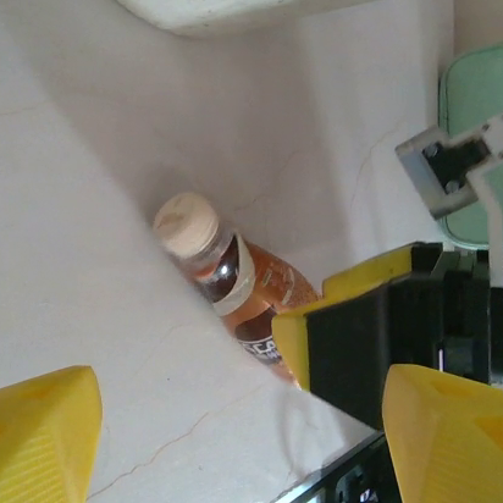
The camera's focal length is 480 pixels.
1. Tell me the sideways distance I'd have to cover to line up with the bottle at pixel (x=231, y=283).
left 4 millimeters
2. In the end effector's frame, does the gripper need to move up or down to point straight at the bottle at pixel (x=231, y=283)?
down
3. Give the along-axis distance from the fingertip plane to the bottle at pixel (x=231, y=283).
155 millimeters
